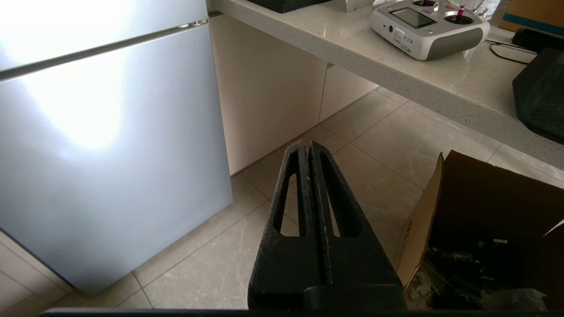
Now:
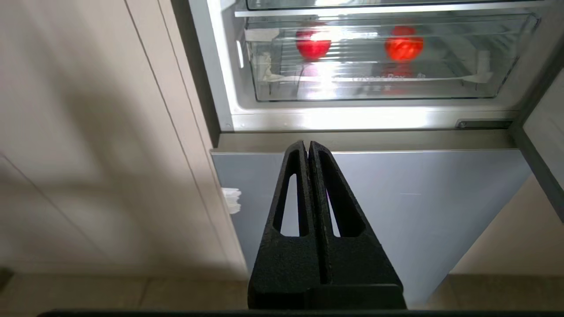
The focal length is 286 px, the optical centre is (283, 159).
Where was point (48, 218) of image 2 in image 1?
out of view
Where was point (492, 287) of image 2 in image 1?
[370, 211]
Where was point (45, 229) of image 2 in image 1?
out of view
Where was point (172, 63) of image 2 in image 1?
out of view
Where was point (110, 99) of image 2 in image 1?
out of view
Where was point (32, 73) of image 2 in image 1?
out of view
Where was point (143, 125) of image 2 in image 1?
out of view
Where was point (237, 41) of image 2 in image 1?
out of view
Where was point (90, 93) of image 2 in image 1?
out of view
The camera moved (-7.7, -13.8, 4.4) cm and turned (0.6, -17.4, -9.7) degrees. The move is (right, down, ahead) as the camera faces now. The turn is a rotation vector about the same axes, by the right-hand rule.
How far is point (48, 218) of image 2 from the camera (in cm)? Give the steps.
Same point in image 1: out of view, so can't triangulate
Depth ≈ 86.2 cm
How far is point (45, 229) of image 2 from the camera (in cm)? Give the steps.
Same point in image 1: out of view, so can't triangulate
Depth ≈ 90.8 cm
